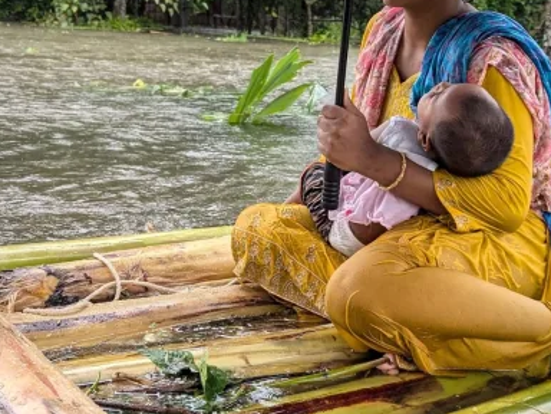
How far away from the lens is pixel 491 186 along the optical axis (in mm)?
2072

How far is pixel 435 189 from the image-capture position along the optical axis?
2.11 m

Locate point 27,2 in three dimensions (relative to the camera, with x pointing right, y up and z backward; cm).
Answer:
(-586, 485, -2052)

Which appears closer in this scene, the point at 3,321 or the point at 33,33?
the point at 3,321

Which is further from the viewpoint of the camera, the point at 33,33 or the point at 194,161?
the point at 33,33

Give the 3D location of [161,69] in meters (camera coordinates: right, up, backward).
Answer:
(-1.48, 1.79, -11.25)

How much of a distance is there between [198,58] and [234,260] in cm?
1100

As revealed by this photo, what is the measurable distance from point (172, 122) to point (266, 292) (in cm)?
452

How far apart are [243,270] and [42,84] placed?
671 centimetres

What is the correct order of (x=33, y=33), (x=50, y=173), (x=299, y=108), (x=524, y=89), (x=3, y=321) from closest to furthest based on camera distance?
(x=3, y=321) → (x=524, y=89) → (x=50, y=173) → (x=299, y=108) → (x=33, y=33)

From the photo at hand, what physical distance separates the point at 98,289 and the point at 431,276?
110 centimetres

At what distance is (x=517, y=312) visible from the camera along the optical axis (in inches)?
86.0

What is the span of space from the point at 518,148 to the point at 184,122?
5313 mm

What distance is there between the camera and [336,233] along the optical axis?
2.57m

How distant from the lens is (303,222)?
2.75 metres

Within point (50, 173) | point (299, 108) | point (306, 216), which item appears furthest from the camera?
point (299, 108)

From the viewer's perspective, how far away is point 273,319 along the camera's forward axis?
2.73m

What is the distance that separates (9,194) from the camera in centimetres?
452

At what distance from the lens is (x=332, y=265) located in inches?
105

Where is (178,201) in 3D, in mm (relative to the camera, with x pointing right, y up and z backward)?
(-515, 27, -4622)

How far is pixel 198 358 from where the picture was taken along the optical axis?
7.07 ft

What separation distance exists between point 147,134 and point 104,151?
78cm

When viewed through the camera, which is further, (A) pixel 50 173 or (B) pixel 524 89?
(A) pixel 50 173
